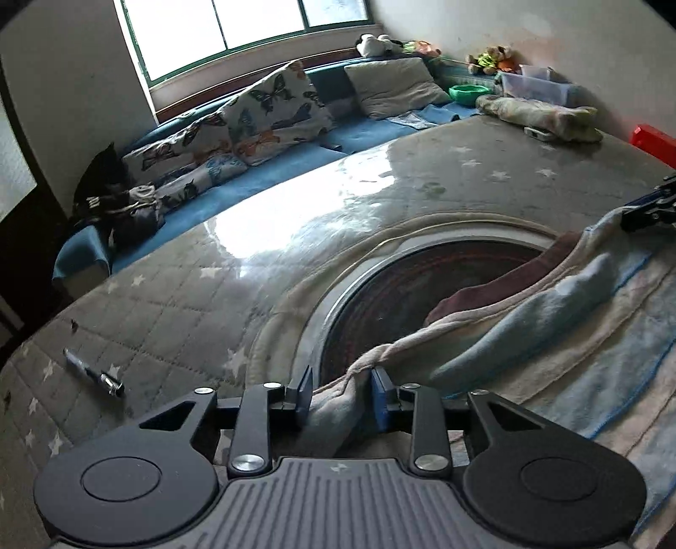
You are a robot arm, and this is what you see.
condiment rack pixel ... Condiment rack not found
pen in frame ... Yes
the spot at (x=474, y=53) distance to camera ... 61.7 inches
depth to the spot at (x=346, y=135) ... 58.3 inches
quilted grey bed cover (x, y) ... (x=177, y=304)
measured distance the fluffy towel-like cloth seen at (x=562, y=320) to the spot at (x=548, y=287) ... 1.1 inches
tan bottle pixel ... No tan bottle in this image
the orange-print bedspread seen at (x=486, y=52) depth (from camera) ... No orange-print bedspread in this image
